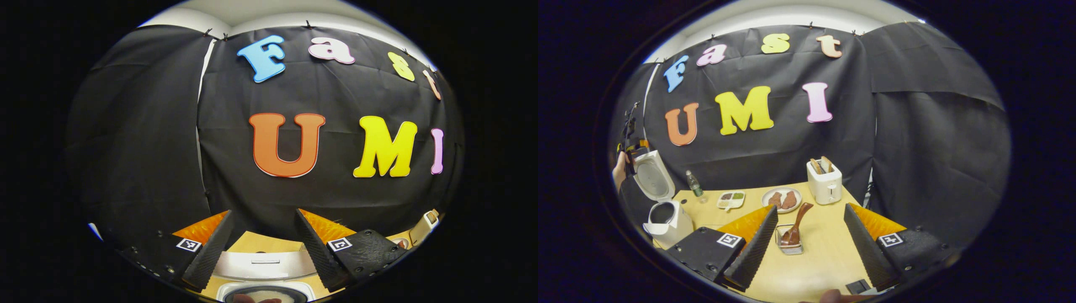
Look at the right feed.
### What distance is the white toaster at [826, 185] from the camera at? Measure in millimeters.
Around 535 millimeters.

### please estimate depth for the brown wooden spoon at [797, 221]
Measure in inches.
14.1 inches from the camera.

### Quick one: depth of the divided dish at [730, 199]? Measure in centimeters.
Roughly 61.4 centimeters from the viewpoint.

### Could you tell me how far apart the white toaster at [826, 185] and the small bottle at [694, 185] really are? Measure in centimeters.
I get 68.4 centimeters.

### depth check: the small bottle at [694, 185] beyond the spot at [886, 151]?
no

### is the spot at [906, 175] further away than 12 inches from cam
yes

